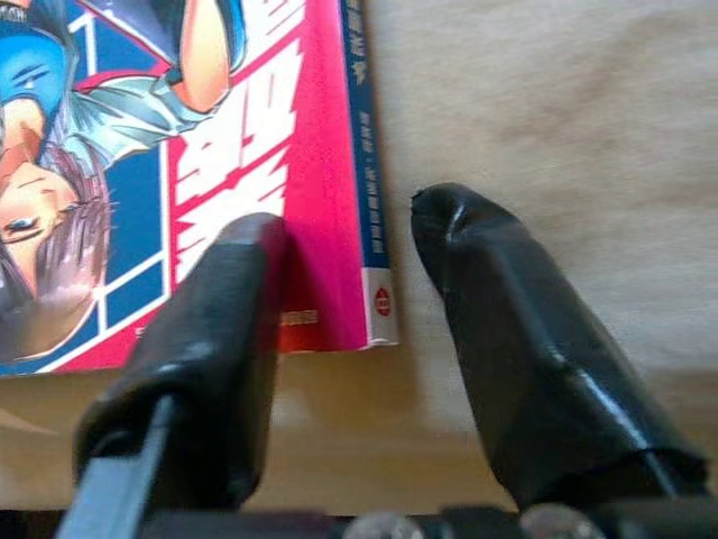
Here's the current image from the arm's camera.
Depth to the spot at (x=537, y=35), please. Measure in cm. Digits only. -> 9.5
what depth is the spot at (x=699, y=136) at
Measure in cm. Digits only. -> 8.4
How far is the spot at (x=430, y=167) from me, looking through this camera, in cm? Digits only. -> 10.1
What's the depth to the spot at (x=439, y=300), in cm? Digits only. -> 9.8
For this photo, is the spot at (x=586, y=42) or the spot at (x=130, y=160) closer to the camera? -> spot at (x=586, y=42)
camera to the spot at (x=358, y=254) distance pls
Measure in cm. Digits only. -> 9.4
